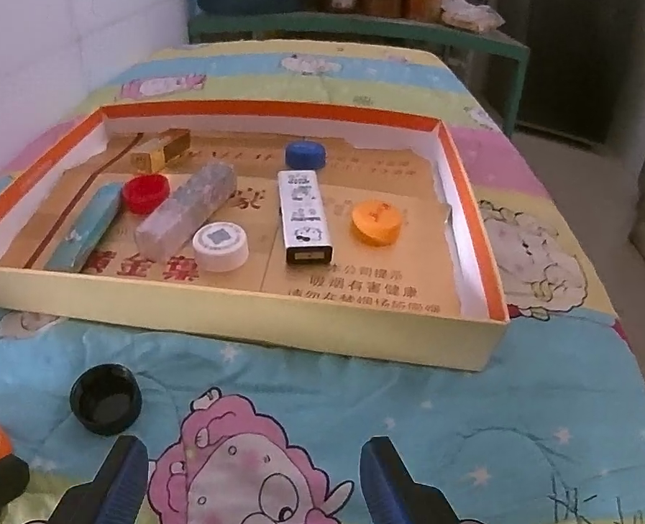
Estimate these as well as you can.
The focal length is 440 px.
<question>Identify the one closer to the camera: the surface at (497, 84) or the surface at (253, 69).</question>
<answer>the surface at (253, 69)</answer>
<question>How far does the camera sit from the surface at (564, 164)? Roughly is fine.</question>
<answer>1.71 m</answer>
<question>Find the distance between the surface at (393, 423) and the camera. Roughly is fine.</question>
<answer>0.17 m</answer>
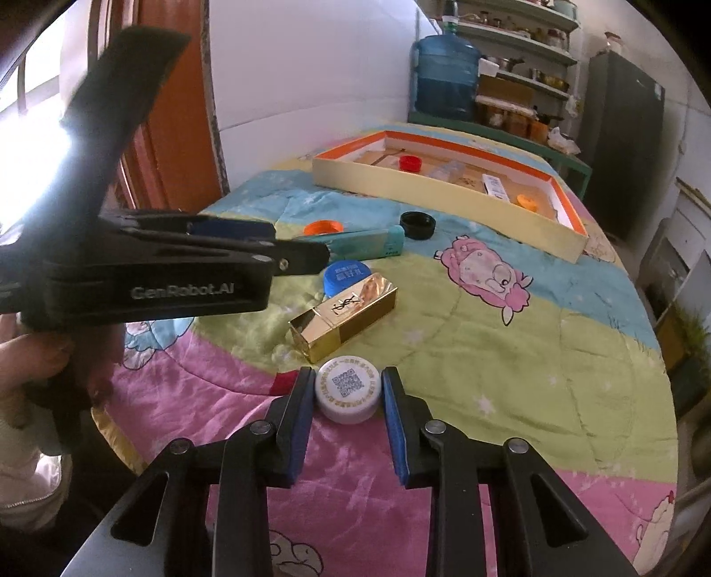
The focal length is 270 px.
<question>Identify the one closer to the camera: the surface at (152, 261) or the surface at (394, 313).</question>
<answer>the surface at (152, 261)</answer>
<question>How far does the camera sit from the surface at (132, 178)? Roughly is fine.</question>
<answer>0.22 m</answer>
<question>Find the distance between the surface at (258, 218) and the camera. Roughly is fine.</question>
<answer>0.24 m</answer>
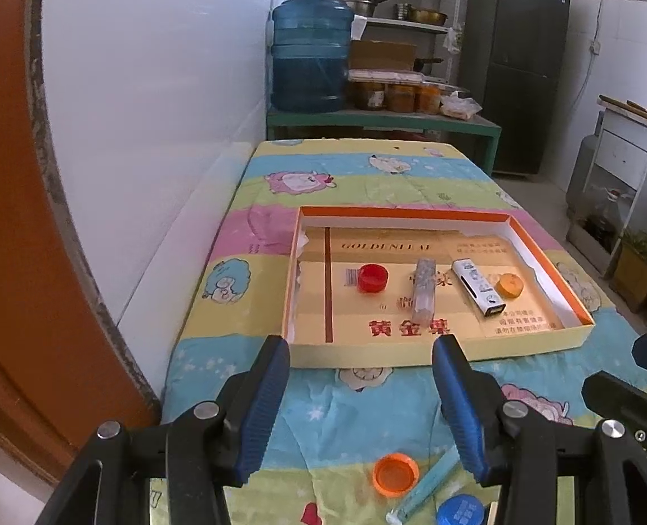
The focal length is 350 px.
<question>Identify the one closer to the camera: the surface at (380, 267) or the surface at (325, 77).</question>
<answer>the surface at (380, 267)</answer>
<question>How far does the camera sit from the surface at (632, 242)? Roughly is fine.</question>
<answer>0.99 m</answer>
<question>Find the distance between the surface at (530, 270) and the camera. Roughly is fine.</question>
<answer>0.38 m</answer>
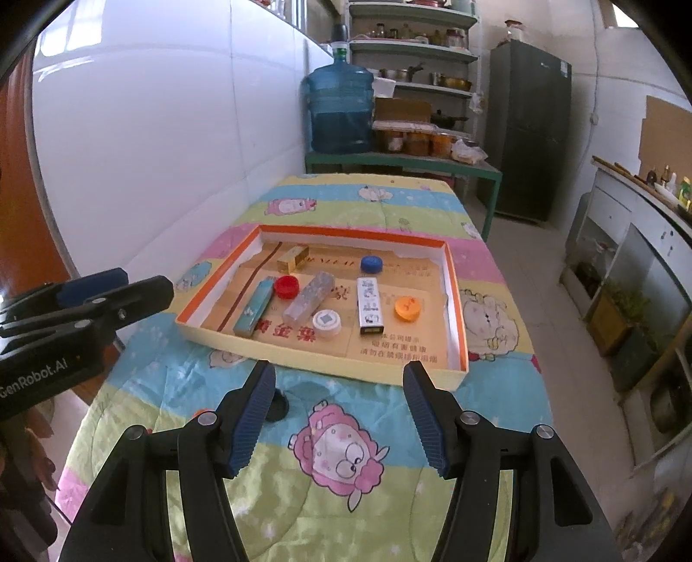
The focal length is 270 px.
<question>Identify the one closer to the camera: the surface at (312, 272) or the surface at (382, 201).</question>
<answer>the surface at (312, 272)</answer>
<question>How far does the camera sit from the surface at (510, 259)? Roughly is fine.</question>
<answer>1.34 m</answer>
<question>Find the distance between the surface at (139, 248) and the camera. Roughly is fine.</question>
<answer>0.29 m</answer>
